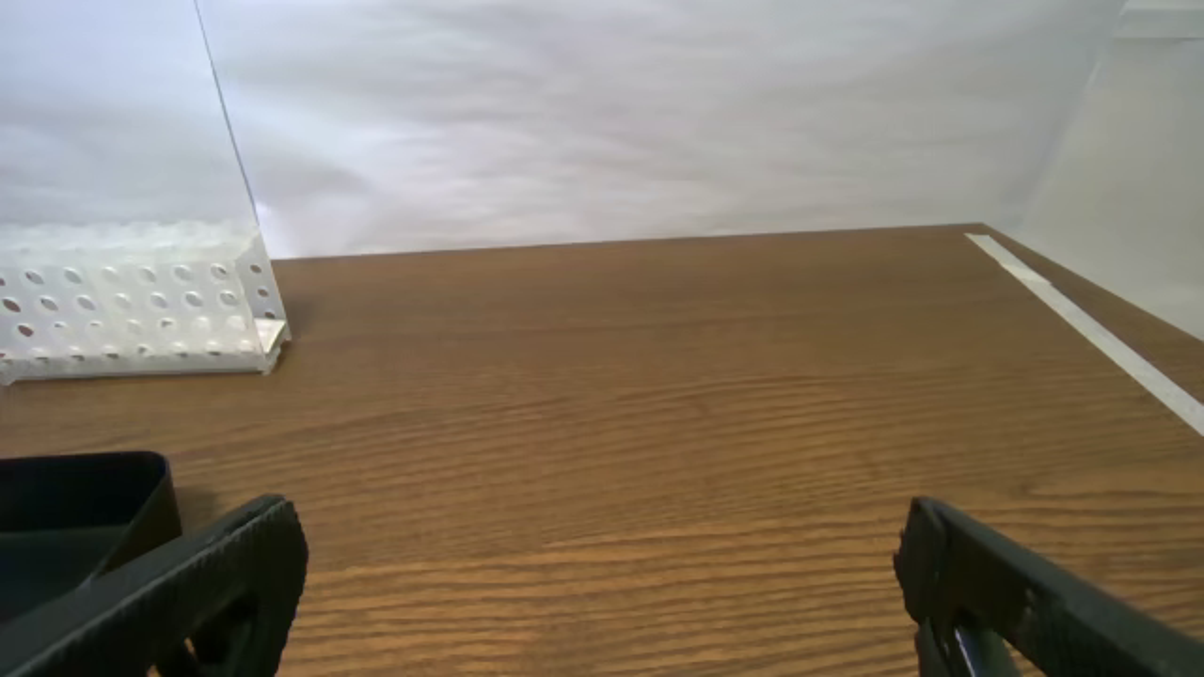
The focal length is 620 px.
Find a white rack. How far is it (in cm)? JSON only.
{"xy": [132, 298], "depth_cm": 40.4}
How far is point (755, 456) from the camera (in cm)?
37.2
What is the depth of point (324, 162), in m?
0.555
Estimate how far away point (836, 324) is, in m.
0.509
